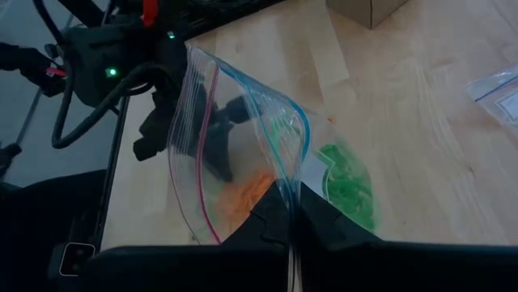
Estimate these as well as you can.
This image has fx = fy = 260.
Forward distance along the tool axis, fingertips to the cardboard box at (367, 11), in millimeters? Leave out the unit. 322
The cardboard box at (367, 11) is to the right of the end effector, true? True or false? True.
